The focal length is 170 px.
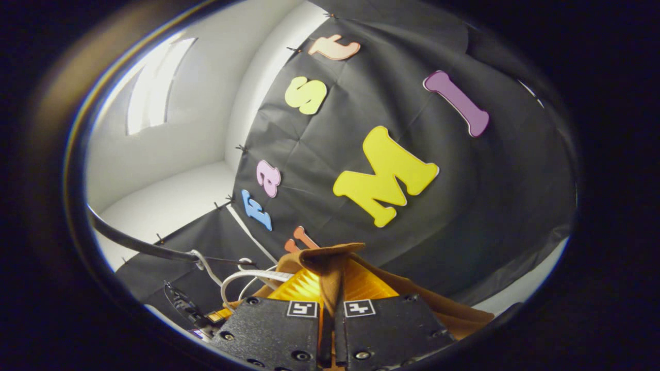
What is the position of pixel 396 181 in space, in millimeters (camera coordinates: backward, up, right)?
(-530, 29, 223)

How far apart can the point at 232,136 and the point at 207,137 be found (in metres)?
0.402

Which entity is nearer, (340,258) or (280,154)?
(340,258)

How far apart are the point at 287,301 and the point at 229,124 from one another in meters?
2.206

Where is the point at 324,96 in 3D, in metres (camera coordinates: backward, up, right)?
(-0.622, 0.465, -0.032)

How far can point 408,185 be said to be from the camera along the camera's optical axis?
51.2cm

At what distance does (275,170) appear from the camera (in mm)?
871

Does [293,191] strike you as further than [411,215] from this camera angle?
Yes

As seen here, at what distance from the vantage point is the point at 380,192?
0.569m

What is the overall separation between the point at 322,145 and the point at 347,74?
0.380 metres

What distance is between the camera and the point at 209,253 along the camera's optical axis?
2.607 ft

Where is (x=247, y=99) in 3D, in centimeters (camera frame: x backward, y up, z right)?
(-134.2, 108.5, -89.8)

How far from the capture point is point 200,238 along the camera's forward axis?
0.839 metres

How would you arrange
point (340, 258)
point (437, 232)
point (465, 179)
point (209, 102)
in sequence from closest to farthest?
point (340, 258)
point (465, 179)
point (437, 232)
point (209, 102)

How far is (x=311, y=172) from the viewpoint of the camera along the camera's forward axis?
2.388 ft

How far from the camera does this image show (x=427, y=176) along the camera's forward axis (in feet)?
1.541

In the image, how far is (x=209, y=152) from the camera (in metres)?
1.704

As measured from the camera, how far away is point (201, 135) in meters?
1.445

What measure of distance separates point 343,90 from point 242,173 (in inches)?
37.05

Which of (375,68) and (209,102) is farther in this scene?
(209,102)

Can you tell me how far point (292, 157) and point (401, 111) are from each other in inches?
21.89

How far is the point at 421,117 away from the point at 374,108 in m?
0.173

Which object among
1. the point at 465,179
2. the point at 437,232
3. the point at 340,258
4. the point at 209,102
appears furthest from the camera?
the point at 209,102
